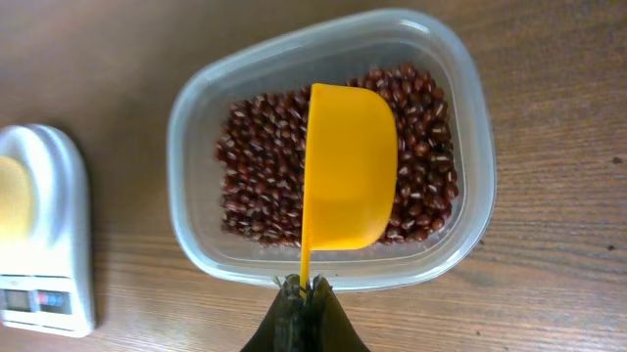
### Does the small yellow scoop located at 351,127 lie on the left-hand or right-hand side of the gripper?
right

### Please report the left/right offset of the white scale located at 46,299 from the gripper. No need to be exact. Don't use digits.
left: eleven inches

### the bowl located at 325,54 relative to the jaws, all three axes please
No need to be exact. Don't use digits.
right: zero inches, up: two inches, forward: four inches

